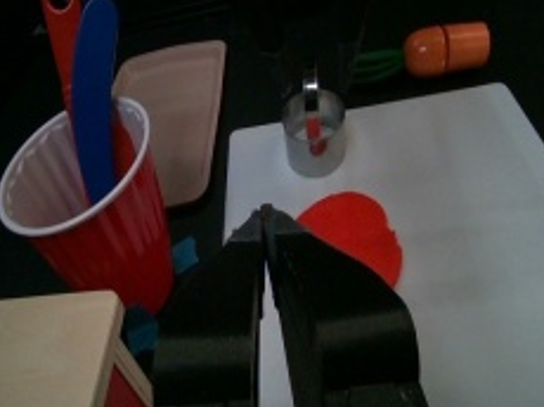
How long is the orange toy please (centimeters)? Round it. around 8 cm
Let me know the depth of the pink tray. (in centimeters) Round it. The camera is 44 cm from the pink tray.
What's the depth of the blue knife located at (95,86) in this frame (centimeters)? Round it. The blue knife located at (95,86) sits about 26 cm away.
